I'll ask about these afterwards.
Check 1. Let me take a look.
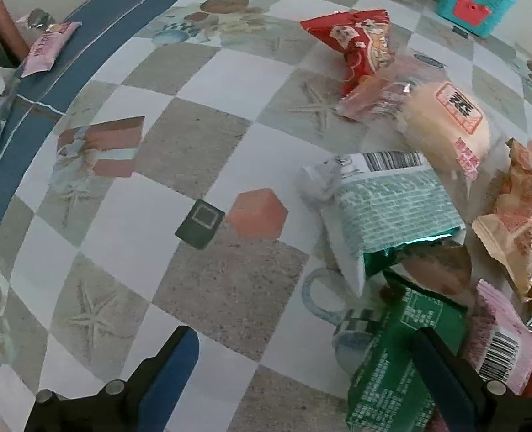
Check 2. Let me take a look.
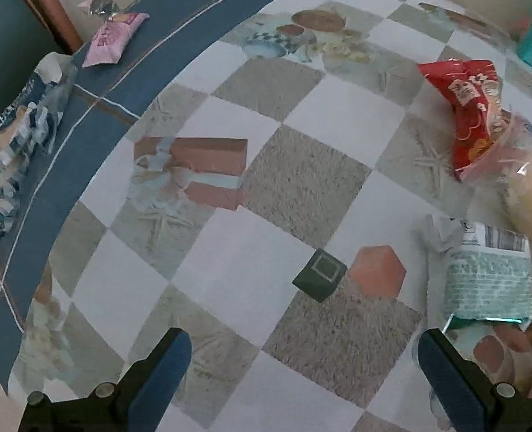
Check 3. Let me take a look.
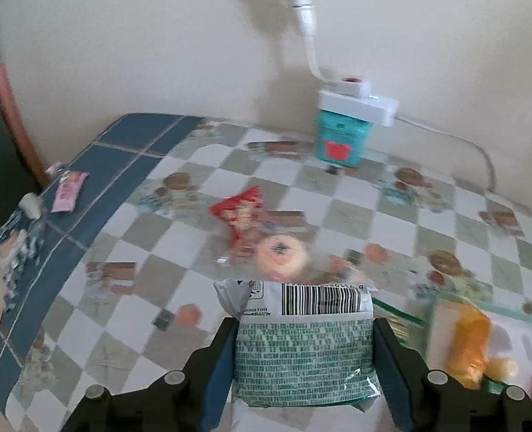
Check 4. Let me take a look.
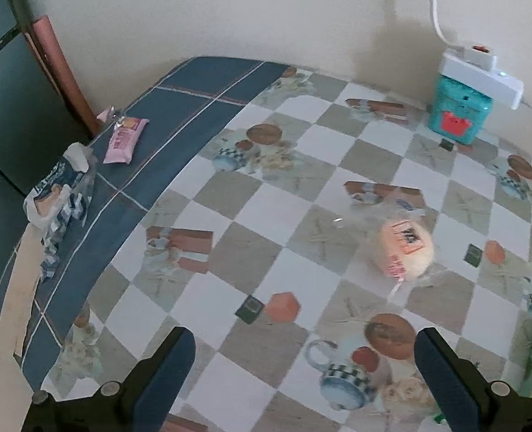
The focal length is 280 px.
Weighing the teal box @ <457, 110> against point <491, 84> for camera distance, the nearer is point <491, 84>.
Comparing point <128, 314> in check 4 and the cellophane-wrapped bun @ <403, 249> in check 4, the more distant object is point <128, 314> in check 4.
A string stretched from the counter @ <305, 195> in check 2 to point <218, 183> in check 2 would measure 5.4 centimetres.
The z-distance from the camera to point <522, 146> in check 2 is 10.9 centimetres.
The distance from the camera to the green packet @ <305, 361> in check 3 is 9.4 centimetres.
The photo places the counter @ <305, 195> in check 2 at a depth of 16.2 centimetres.
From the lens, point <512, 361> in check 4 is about 17.0 centimetres away.
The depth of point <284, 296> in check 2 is 14.4 centimetres.
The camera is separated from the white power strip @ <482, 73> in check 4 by 23.6 centimetres.
